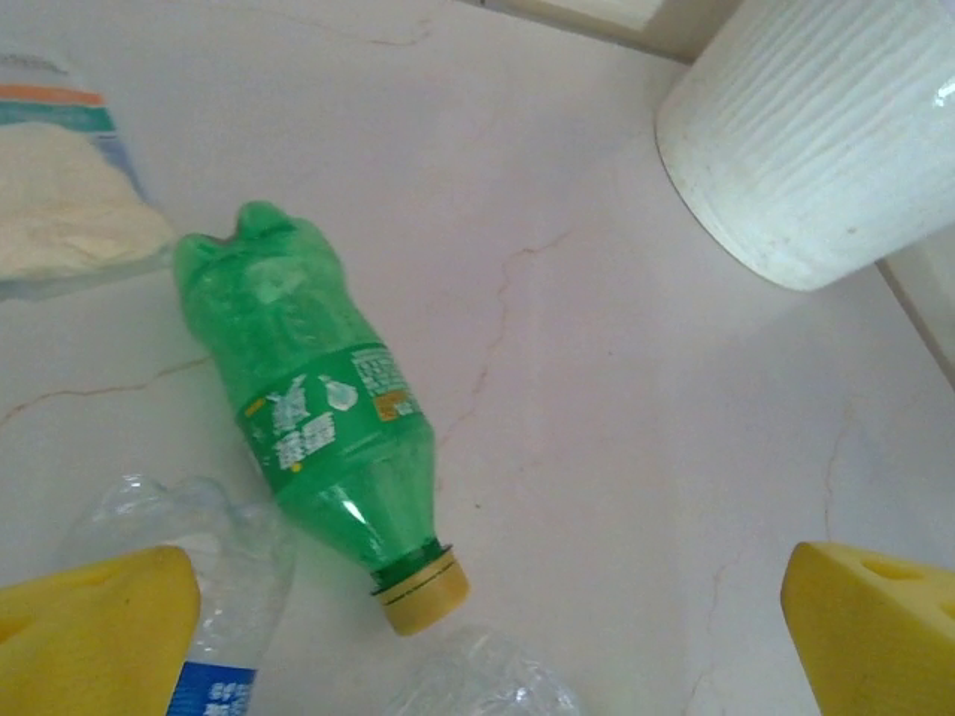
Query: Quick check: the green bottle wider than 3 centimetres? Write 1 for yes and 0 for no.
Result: 1
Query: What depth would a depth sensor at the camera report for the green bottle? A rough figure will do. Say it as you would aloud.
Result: nineteen centimetres
